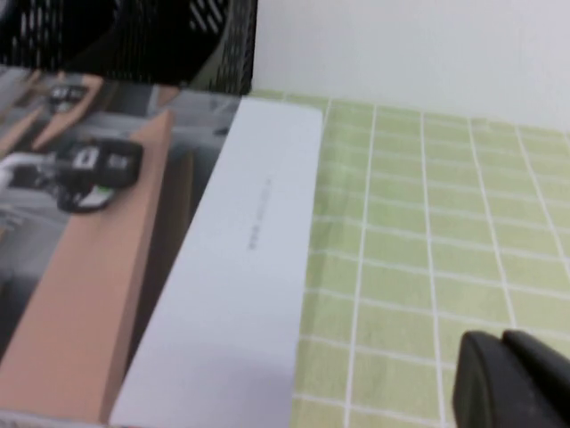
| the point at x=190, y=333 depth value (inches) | 6 |
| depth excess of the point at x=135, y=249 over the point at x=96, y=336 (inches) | 1 |
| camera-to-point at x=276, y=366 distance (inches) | 6 |
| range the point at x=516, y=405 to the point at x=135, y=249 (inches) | 5 |
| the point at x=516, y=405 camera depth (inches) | 3 |
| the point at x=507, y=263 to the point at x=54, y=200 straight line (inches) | 10 |
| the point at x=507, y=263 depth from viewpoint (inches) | 13 |
